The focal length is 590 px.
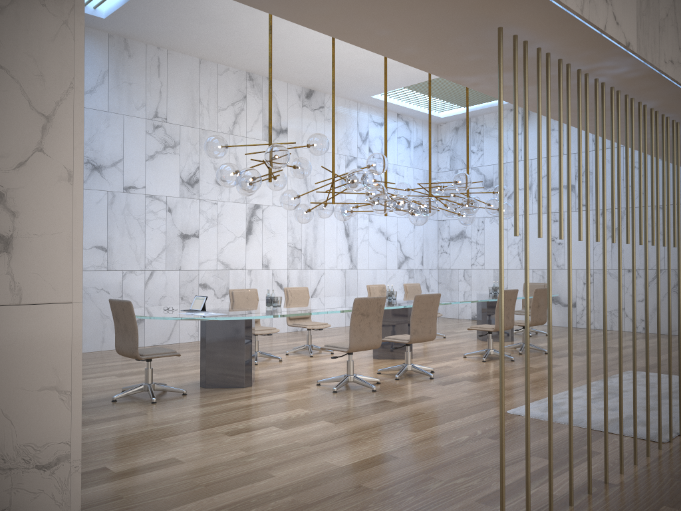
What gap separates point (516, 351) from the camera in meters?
9.12

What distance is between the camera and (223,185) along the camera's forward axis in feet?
21.8

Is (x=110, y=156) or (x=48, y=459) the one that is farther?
(x=110, y=156)

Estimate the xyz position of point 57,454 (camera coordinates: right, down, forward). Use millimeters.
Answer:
(-539, 380, 1124)

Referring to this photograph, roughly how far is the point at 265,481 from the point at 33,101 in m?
3.03

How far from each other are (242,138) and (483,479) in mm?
8671

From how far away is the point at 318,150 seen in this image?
23.9 ft

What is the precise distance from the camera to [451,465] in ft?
12.8

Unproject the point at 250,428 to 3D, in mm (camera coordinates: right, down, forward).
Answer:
(-732, 1407, 4791)

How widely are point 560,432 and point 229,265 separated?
24.0ft

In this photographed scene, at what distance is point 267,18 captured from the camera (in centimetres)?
877

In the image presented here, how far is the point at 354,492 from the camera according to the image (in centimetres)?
345

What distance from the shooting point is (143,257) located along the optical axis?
9.67m

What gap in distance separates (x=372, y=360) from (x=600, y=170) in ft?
23.7

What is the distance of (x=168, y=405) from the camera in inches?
220

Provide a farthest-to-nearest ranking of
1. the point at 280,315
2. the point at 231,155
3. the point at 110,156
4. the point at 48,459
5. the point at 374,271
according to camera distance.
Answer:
the point at 374,271 > the point at 231,155 > the point at 110,156 > the point at 280,315 > the point at 48,459

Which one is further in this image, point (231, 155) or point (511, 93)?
point (231, 155)

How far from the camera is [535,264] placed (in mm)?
13319

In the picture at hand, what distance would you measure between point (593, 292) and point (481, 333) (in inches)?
137

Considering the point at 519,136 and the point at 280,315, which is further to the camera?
the point at 519,136

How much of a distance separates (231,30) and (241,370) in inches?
219

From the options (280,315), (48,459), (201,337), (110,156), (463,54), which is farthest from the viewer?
(110,156)

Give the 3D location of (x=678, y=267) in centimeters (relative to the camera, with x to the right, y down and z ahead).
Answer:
(264, 10, 461)
